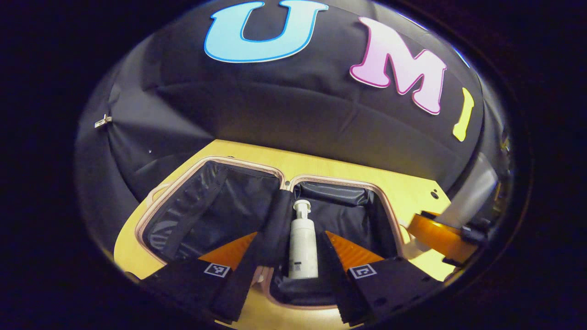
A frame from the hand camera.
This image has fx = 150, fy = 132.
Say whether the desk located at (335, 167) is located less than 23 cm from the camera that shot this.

No.

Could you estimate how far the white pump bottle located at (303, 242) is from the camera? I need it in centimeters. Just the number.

18.1

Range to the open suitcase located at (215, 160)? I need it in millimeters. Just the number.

345

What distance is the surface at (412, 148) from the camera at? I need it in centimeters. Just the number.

42.2

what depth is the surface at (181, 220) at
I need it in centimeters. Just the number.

20.0

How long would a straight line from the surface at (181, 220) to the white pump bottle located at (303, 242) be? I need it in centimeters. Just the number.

22.9

